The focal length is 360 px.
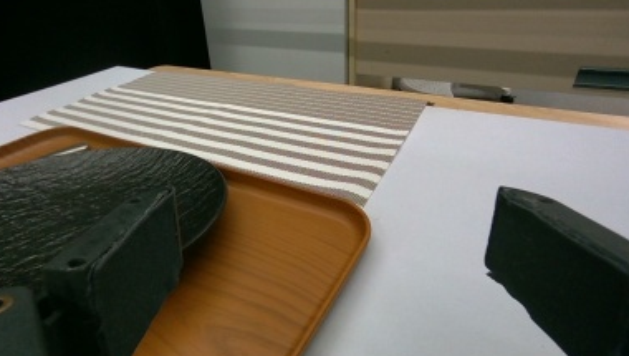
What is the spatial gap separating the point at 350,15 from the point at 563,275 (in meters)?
1.517

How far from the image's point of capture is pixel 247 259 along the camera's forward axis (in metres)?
0.218

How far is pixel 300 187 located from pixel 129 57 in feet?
4.361

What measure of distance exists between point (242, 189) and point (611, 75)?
1.380m

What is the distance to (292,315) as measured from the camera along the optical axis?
18.3cm

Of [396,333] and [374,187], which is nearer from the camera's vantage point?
[396,333]

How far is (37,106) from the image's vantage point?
0.486 metres

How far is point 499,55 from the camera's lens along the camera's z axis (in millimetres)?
1291

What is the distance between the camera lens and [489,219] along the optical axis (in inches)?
9.65

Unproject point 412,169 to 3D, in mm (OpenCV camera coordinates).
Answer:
(82, -7, 303)

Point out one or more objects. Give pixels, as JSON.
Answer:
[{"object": "plate", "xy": [52, 202]}]

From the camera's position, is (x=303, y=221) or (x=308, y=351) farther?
(x=303, y=221)

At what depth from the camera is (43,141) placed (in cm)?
37.3

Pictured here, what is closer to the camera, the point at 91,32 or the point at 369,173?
the point at 369,173

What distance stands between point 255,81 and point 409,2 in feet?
3.394

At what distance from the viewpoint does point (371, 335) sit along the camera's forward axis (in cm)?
17.5

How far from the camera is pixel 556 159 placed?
30.7cm

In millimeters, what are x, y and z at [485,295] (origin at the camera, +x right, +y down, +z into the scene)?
(90, 62, 192)
